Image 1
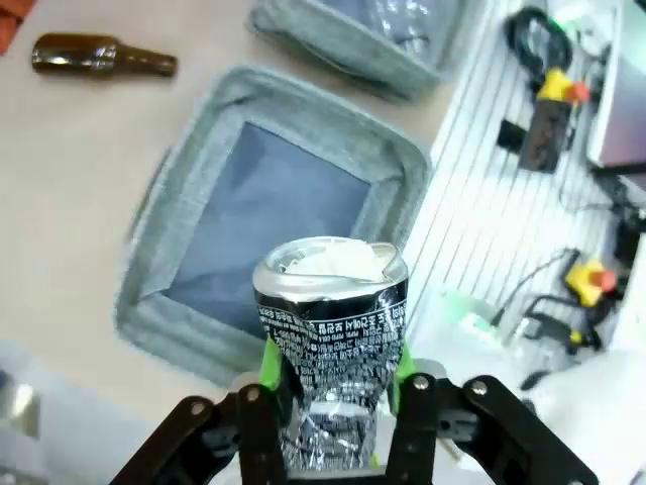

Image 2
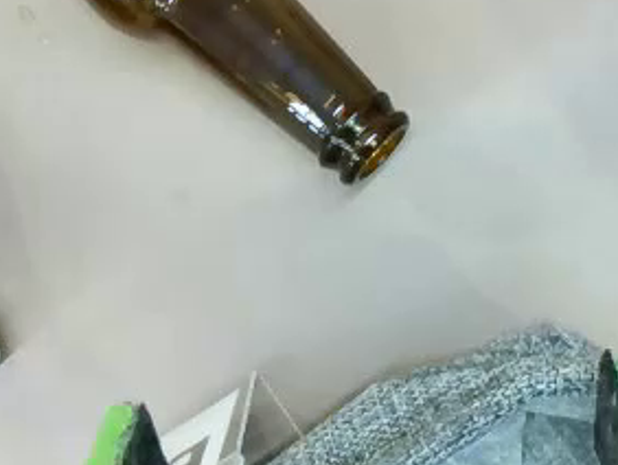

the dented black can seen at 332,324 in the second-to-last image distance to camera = 11.0 cm.
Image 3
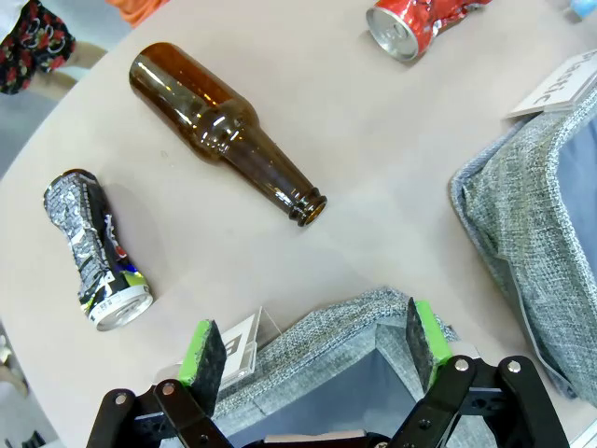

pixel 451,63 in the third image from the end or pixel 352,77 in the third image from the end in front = Pixel 451,63 in the third image from the end.
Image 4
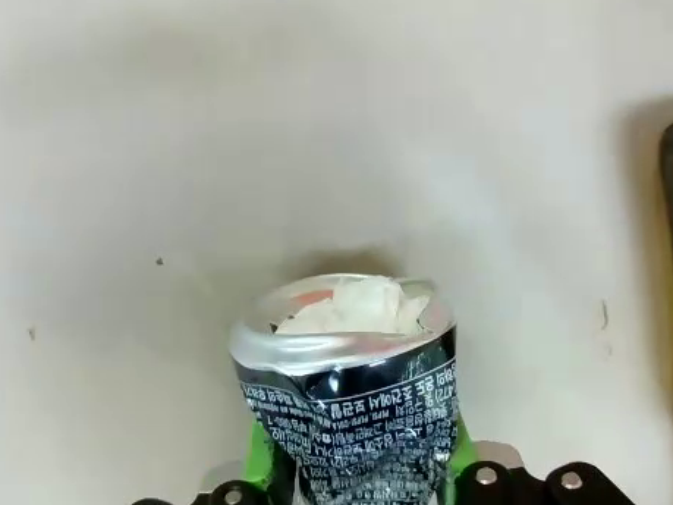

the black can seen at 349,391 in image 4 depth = 10.9 cm.
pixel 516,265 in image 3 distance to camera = 16.1 cm.
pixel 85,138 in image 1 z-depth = 35.0 cm.
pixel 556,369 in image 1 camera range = 63.1 cm.
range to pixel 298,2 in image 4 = 14.1 cm.
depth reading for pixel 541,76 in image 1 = 57.1 cm.
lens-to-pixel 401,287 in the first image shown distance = 11.4 cm.
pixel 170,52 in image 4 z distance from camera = 14.1 cm.
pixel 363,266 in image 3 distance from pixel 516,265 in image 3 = 10.8 cm.
